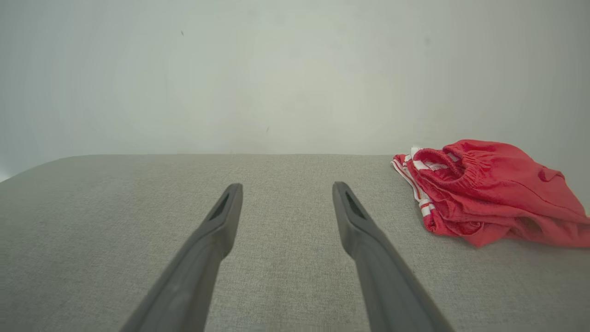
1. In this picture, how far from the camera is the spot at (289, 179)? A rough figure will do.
14 in, roughly.
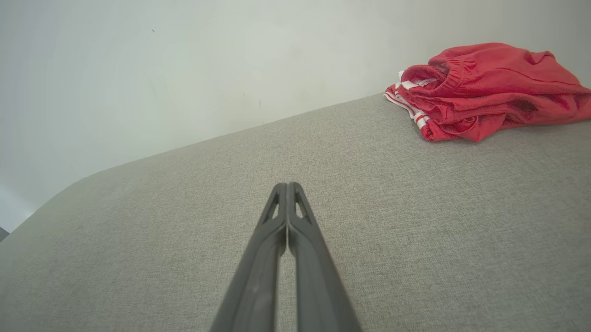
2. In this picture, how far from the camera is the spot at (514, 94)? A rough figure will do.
8 in, roughly.
